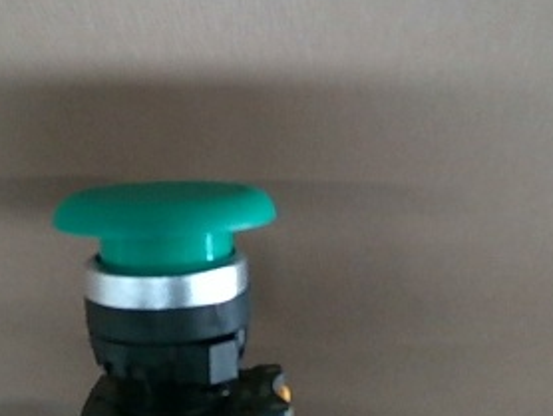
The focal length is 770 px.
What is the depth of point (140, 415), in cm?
13.5
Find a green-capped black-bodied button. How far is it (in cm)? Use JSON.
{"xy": [156, 225], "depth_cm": 12.7}
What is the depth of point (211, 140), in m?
0.168
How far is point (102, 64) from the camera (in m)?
0.163
